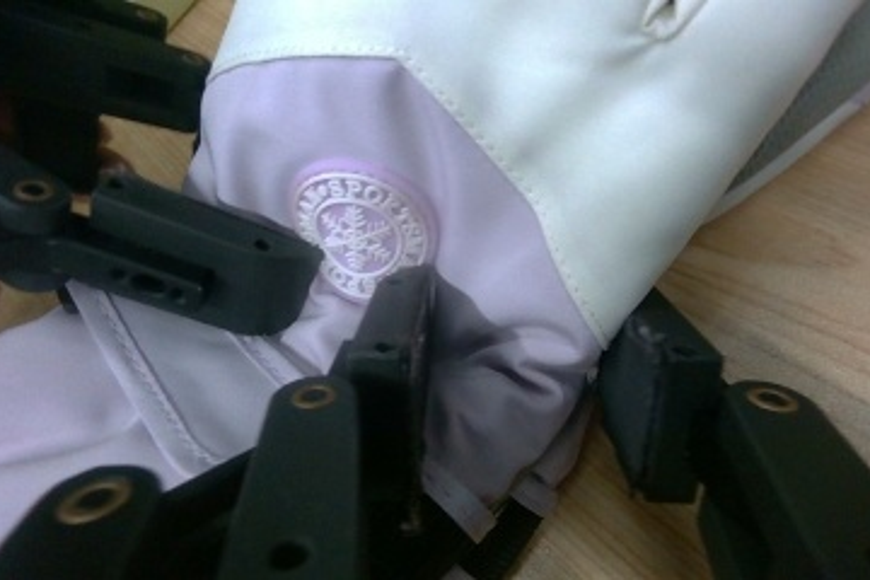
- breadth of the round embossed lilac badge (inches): 0.8
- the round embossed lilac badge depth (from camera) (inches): 4.0
